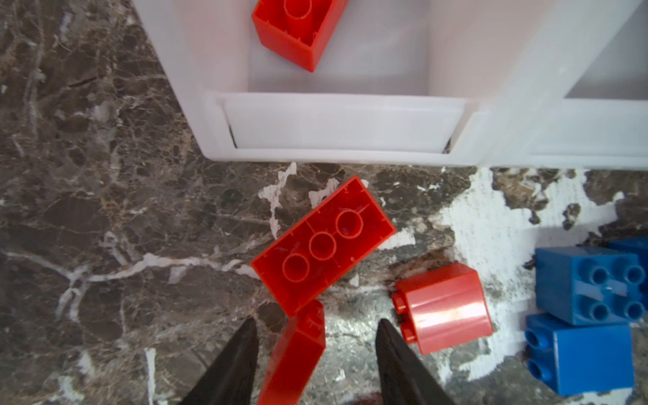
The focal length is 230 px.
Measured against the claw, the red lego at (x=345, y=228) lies right.
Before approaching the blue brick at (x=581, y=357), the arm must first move 134mm to the right and 29mm down.
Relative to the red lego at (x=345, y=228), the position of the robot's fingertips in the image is lower.
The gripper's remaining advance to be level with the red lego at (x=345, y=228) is 34mm.
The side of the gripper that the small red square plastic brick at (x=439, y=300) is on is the right.
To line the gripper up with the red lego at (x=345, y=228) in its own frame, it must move 26mm up.
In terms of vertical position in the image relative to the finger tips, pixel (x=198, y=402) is further down.
